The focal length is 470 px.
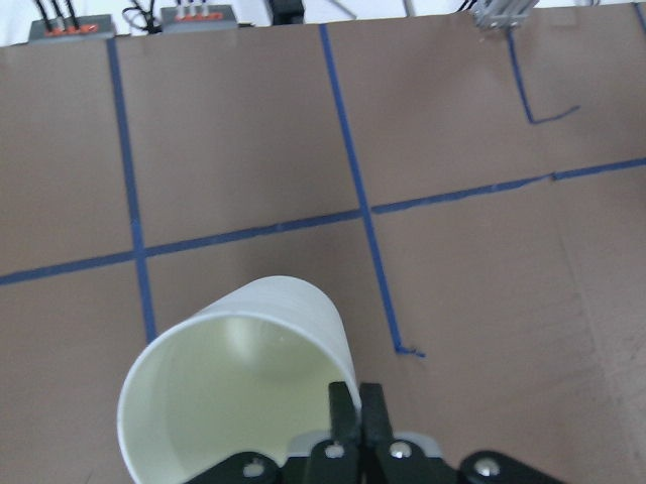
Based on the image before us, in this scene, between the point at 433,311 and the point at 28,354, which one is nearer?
the point at 28,354

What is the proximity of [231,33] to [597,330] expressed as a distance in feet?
1.800

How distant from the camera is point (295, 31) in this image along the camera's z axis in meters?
0.558

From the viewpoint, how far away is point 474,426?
0.491 m

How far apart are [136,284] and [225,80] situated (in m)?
0.245

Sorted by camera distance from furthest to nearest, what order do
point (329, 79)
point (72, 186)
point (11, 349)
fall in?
point (329, 79), point (72, 186), point (11, 349)

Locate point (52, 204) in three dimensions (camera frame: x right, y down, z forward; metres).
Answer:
(-0.266, -0.039, 0.456)

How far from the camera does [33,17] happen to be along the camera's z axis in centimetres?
53.0

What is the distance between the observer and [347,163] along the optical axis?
532 millimetres

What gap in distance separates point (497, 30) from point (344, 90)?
0.236 m

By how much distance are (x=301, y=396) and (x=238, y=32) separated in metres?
0.464

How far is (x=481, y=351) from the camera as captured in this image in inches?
20.17

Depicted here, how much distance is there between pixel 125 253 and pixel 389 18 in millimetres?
423

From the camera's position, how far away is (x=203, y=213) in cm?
48.5

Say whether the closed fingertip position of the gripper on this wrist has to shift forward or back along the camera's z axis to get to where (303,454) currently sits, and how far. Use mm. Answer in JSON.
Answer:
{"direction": "back", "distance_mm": 41}

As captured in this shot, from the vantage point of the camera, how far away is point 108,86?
1.626 feet

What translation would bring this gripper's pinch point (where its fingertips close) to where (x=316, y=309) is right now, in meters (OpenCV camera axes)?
(-0.016, -0.031, 0.029)

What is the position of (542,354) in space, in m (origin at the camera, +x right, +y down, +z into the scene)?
(0.244, 0.125, 0.527)

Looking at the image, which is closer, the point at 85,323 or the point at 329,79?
the point at 85,323

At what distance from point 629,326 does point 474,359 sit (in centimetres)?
21.1

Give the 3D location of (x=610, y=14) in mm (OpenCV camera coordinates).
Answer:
(412, -333, 674)

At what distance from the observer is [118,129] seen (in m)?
0.487

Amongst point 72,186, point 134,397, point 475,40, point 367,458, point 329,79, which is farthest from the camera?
point 475,40

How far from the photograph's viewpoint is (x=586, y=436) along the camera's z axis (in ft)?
1.689

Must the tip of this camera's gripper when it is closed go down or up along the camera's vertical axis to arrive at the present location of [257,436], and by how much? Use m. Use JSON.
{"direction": "down", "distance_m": 0.023}

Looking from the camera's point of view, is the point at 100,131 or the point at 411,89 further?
the point at 411,89

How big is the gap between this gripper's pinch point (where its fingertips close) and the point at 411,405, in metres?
0.348
